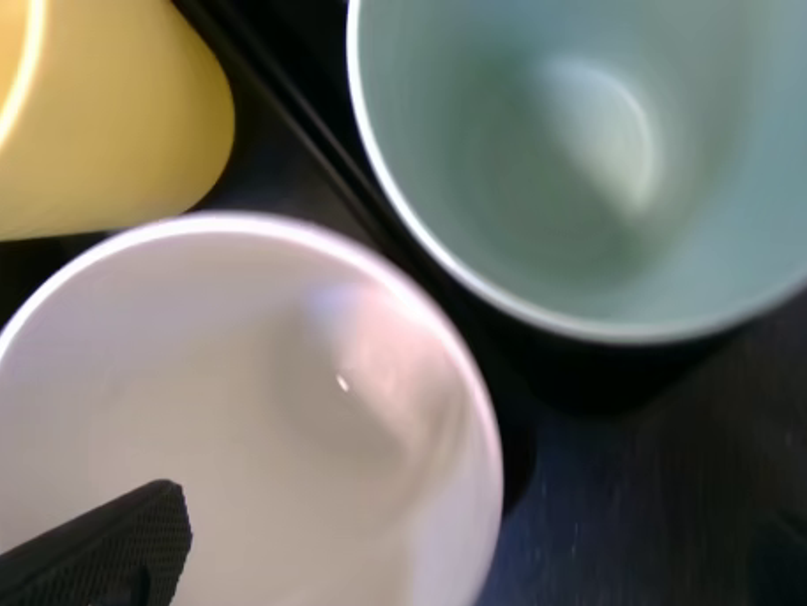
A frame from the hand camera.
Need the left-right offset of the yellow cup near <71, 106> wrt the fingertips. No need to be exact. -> Approximately 6 cm to the left.
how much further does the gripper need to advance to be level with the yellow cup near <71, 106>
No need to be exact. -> Approximately 2 cm.
